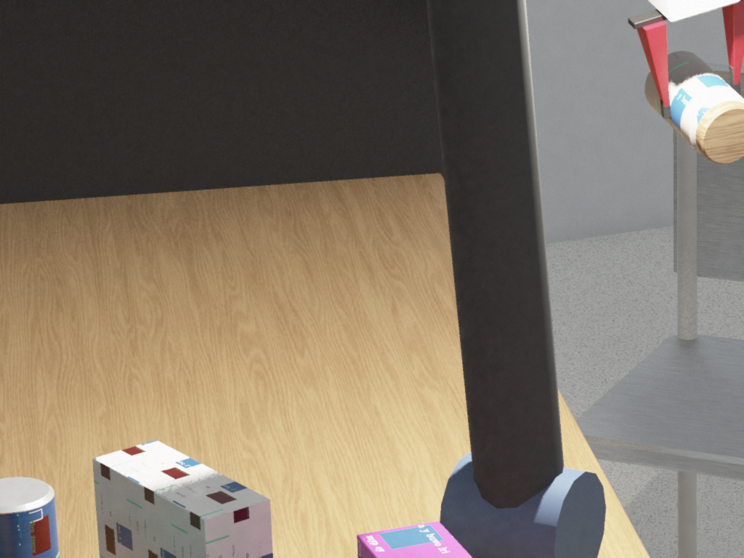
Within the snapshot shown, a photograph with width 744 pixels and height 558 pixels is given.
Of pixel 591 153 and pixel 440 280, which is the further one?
pixel 591 153

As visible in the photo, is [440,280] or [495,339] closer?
[495,339]

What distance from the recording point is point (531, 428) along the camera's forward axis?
2.256 m

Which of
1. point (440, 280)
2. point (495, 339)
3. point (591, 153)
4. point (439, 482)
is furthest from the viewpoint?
point (591, 153)

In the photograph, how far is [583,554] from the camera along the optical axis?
7.610 ft

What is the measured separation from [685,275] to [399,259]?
0.616 m

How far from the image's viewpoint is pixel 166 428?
2830 millimetres

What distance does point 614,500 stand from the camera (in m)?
2.610

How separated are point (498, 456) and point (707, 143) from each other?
0.409m

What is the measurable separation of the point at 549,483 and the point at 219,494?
0.307 metres

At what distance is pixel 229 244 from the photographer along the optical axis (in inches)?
134.33

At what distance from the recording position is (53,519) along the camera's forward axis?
239.8 cm

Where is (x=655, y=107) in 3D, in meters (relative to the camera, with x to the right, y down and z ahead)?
(0.266, -0.160, 2.582)

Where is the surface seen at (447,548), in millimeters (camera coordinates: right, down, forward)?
(56, 200, 2045)

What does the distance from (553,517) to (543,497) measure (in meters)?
0.021

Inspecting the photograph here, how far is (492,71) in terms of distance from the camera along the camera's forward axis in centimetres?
212.2

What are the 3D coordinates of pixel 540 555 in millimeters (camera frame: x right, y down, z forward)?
(139, 228, 2276)

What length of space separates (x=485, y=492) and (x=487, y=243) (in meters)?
0.235

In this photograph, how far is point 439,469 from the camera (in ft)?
8.854

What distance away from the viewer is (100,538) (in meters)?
2.229

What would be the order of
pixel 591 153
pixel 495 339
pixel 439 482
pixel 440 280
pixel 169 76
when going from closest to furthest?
pixel 495 339
pixel 439 482
pixel 440 280
pixel 169 76
pixel 591 153

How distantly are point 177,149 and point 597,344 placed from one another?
171.6 cm
